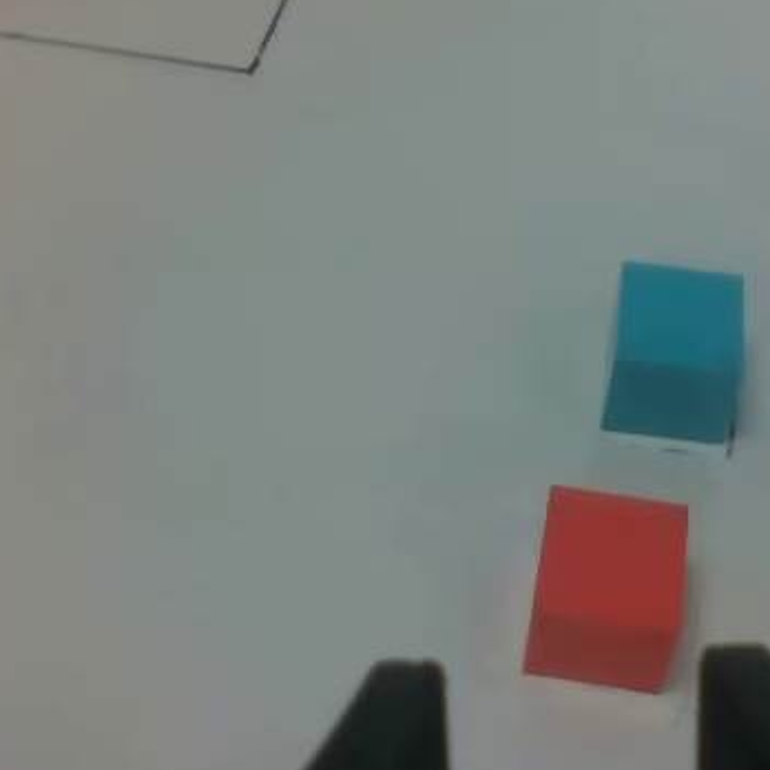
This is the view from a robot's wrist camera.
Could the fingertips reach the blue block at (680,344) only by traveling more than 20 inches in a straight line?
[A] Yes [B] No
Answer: B
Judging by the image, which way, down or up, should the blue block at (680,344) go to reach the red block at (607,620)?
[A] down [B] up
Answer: A
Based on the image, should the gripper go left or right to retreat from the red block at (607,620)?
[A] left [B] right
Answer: A
